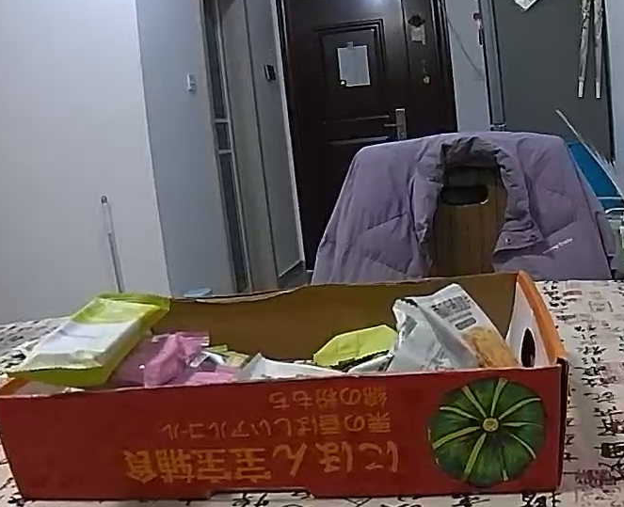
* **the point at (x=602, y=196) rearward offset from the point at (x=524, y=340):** 6.3 feet
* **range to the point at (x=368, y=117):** 16.2 feet
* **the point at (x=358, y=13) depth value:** 15.8 feet
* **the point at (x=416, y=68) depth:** 15.8 feet
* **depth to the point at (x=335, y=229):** 4.8 feet
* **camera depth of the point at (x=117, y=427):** 1.2 feet
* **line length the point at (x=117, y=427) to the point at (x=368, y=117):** 15.5 feet
